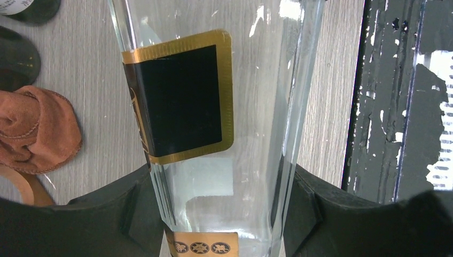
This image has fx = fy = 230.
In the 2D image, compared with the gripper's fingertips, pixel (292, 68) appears higher.
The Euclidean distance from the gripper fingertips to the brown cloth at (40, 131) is 24.0 cm.
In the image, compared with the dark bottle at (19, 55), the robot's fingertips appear lower.
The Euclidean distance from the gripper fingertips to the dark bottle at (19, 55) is 27.3 cm.
